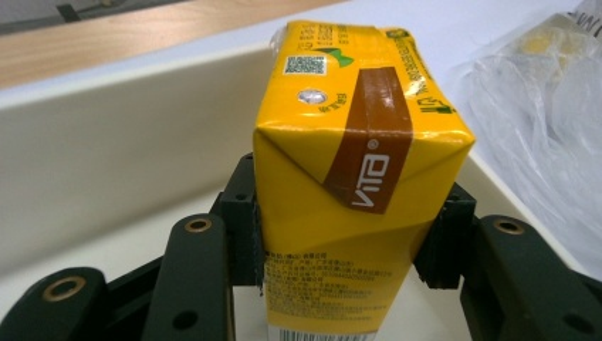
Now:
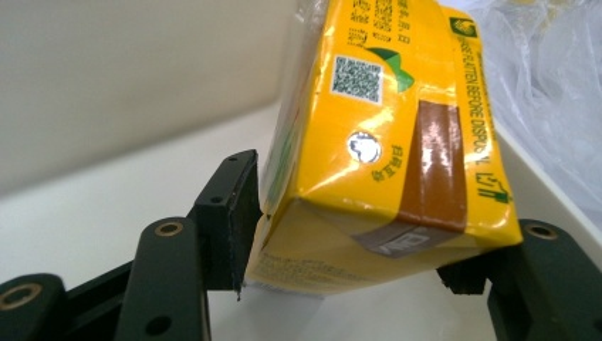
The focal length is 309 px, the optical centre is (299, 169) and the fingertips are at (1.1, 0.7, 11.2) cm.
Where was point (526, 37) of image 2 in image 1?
[539, 89]
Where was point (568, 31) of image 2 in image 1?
[582, 85]
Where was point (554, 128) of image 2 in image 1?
[573, 178]
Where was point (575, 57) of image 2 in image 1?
[590, 112]
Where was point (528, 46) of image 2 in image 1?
[542, 97]
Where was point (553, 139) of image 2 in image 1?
[572, 190]
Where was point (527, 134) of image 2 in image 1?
[546, 186]
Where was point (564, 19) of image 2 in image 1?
[577, 71]
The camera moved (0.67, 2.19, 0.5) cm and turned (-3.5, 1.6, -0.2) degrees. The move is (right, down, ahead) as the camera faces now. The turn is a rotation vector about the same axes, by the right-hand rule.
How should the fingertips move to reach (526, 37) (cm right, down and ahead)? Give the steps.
Match in image 1: (539, 89)
Lens distortion: small
Without the rotation = (539, 89) rotated by (3.5, -1.6, 0.2) degrees = (530, 71)
Shift in y = 71 - 37 = 34 px
Pixels from centre = 71 - 169 = -98 px
Depth = (focal length * move down - pixels from centre * move ahead) / shift = (309 * 2.19 - (-98) * 0.5) / 34 = (676.71 - (-49)) / 34 = 725.71 / 34 = 21.3 cm
Right of the camera ≈ 15.8 cm
Down from the camera ≈ -9.3 cm
From the fingertips = (right, down, depth) - fingertips = (15.8, -9.3, 21.3) - (1.1, 0.7, 11.2) = (14.7, -10.0, 10.1) cm
Is that point where the fingertips would close? no
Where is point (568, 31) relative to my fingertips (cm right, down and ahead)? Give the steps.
Match in image 1: (582, 85)
Lens distortion: small
Without the rotation = (582, 85) rotated by (3.5, -1.6, 0.2) degrees = (572, 68)
Shift in y = 68 - 31 = 37 px
Pixels from centre = 68 - 169 = -101 px
Depth = (focal length * move down - pixels from centre * move ahead) / shift = (309 * 2.19 - (-101) * 0.5) / 37 = (676.71 - (-50.5)) / 37 = 727.21 / 37 = 19.7 cm
Right of the camera ≈ 17.4 cm
Down from the camera ≈ -8.9 cm
From the fingertips = (right, down, depth) - fingertips = (17.4, -8.9, 19.7) - (1.1, 0.7, 11.2) = (16.3, -9.6, 8.5) cm
Is that point where the fingertips would close? no
